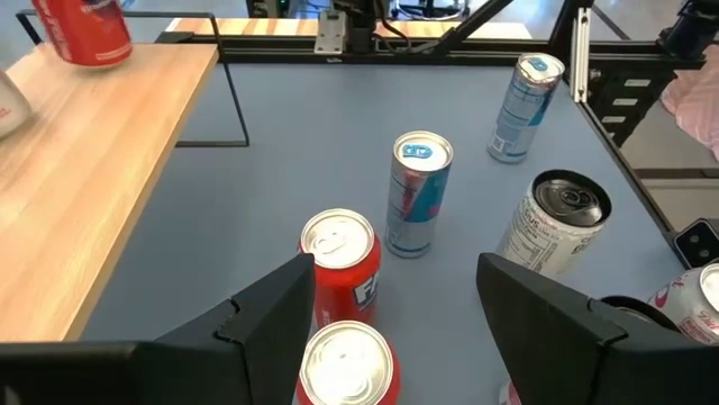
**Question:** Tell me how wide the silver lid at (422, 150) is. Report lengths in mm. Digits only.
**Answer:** 50

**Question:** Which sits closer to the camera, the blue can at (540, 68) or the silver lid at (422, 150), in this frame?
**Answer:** silver lid

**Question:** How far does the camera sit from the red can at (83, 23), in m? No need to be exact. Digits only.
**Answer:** 0.30

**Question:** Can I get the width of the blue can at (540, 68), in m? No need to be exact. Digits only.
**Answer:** 0.05

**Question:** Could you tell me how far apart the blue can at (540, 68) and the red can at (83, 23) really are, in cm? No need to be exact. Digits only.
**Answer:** 46

